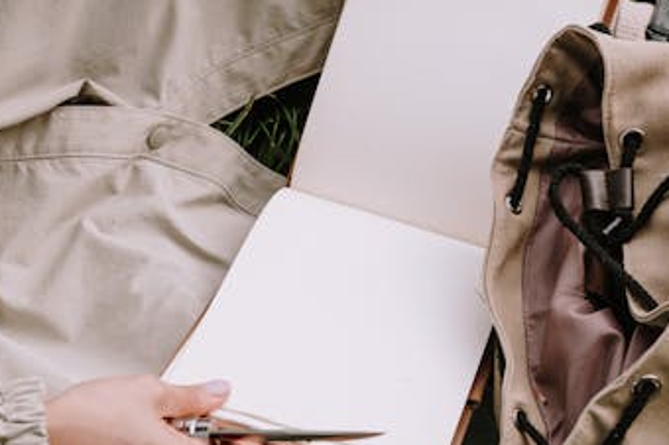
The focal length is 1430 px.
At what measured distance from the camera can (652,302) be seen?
123cm

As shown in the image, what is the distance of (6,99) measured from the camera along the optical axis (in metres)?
1.47

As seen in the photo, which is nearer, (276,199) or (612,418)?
(612,418)

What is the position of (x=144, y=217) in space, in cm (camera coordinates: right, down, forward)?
(-19, -1, 143)

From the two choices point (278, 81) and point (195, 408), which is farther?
point (278, 81)

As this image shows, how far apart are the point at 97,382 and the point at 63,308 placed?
185 mm

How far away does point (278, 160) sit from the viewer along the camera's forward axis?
5.69 ft

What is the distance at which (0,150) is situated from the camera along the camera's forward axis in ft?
4.78

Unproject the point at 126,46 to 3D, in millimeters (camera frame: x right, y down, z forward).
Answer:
(-220, -187, 1514)

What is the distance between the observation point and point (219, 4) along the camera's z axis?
154 cm

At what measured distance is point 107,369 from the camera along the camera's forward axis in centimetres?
136

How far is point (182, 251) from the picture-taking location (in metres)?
1.44

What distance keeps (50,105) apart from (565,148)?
1.71ft

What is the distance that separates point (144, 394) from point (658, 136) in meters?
0.51

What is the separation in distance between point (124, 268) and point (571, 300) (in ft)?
1.40

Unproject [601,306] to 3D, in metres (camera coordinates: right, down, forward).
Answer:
(0.24, 0.08, 1.30)

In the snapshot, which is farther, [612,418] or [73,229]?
[73,229]

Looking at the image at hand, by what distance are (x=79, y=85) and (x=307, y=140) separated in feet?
0.80

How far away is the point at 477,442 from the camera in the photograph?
155 centimetres

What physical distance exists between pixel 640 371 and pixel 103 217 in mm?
554

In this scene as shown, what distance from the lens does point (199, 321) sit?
4.46 feet
